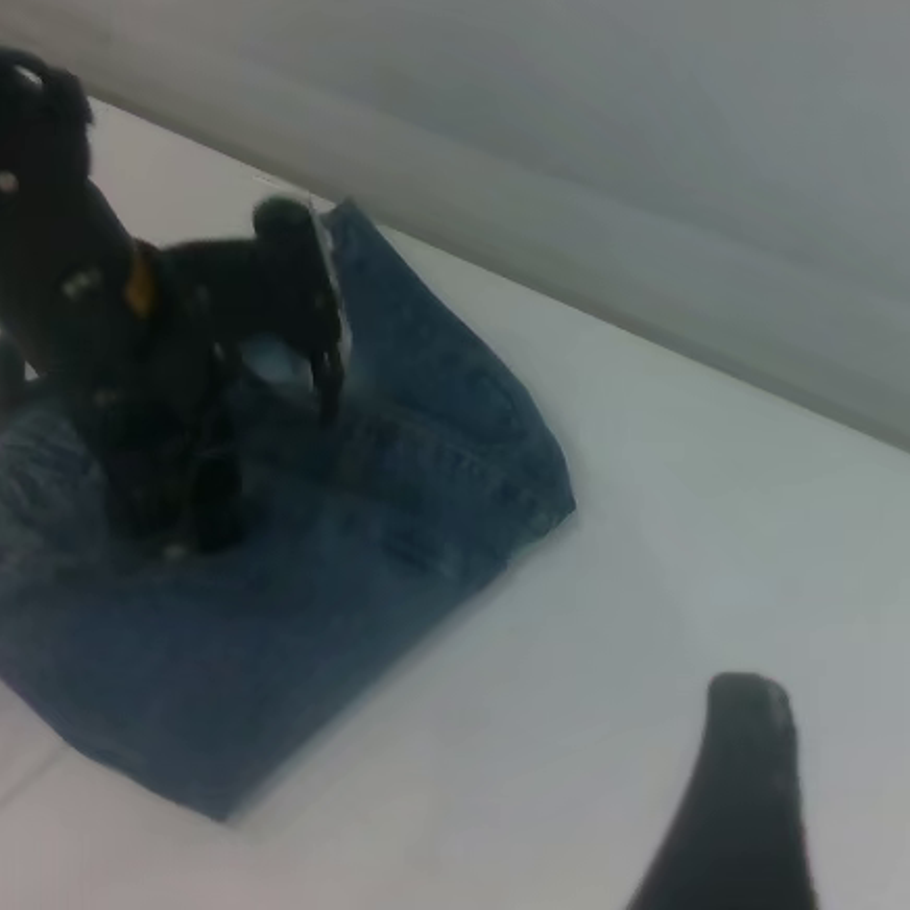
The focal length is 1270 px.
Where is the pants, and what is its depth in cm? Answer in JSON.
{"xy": [289, 618], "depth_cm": 63.1}
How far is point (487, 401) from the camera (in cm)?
70.2
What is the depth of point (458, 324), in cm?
73.6
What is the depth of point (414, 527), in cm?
65.9
